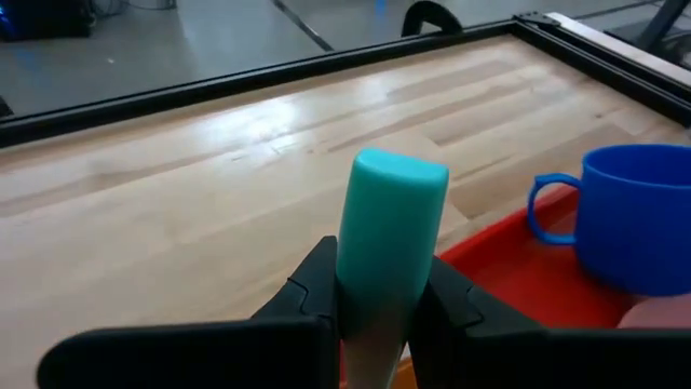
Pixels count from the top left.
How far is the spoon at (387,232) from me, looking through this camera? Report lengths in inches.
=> Roughly 2.8 inches.
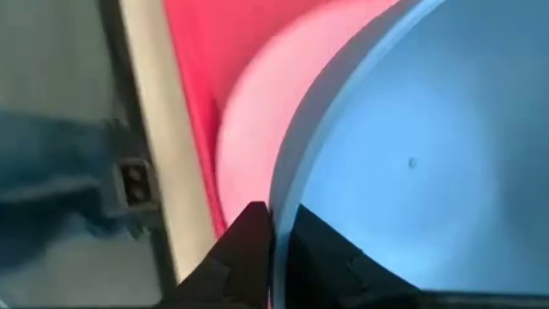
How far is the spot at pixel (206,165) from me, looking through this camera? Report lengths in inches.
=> Roughly 14.2 inches.
